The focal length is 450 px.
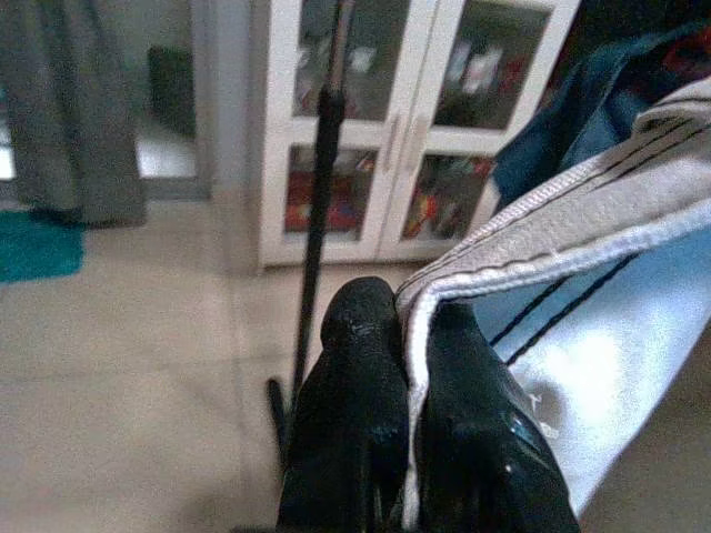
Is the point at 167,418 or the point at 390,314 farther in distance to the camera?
the point at 167,418

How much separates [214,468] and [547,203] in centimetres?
90.4

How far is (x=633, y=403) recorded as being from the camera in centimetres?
10.1

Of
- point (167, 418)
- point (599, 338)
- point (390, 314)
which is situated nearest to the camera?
point (390, 314)

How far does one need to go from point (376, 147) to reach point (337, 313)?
104.2 centimetres

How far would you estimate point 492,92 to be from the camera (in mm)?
1133

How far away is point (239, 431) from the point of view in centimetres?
89.7

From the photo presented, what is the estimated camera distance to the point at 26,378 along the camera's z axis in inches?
35.23

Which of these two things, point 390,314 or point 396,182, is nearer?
point 390,314

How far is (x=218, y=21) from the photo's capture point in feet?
3.69

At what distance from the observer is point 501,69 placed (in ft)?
3.65

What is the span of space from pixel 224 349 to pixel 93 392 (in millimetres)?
268

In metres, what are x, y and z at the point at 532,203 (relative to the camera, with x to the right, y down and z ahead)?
(0.035, -0.013, 0.091)

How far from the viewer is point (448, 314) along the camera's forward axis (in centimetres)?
7.0

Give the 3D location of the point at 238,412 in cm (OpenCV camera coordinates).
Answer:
(-25.0, 30.1, 92.4)

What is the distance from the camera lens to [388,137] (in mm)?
1066

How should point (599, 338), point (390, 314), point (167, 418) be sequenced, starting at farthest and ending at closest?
1. point (167, 418)
2. point (599, 338)
3. point (390, 314)

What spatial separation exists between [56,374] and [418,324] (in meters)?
1.07

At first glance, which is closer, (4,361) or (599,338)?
(599,338)

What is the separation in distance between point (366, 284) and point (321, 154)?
0.44 metres

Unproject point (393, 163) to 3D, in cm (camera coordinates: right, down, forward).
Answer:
(8.2, -25.1, 110.9)

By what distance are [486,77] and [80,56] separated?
3.031 feet

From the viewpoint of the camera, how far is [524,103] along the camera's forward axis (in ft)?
3.70
